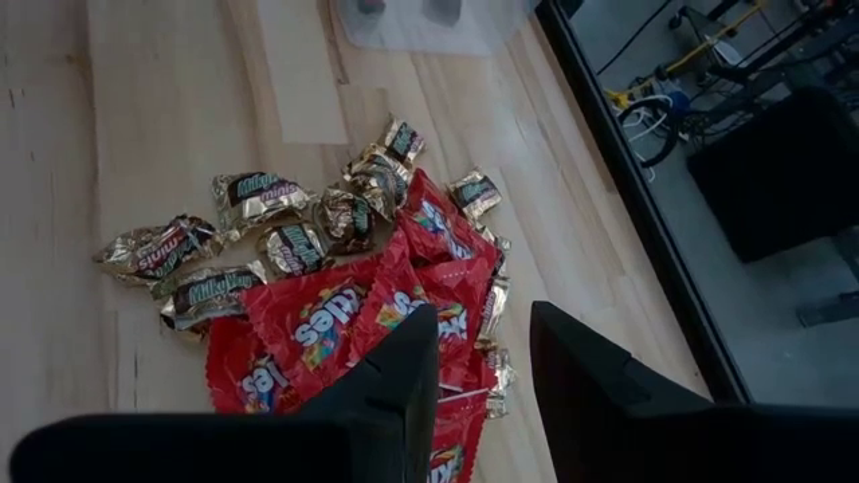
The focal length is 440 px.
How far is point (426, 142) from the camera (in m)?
0.318
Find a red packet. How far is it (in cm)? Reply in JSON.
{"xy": [251, 389], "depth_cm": 18.8}
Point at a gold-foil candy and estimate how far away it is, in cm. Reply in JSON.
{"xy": [475, 195], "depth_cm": 30.3}
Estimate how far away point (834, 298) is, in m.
2.263
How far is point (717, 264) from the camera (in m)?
2.014
